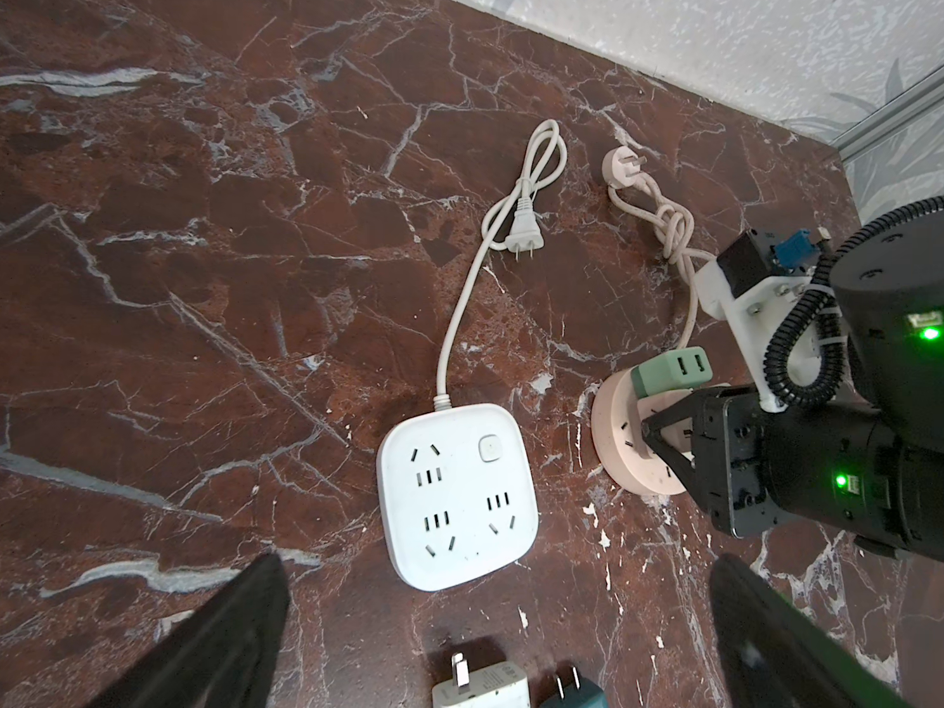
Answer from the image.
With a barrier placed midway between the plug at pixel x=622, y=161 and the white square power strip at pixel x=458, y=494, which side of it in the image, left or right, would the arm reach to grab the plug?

right

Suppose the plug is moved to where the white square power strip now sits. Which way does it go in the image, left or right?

left

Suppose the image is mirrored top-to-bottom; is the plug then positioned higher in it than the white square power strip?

no

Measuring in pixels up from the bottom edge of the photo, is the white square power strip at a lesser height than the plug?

yes

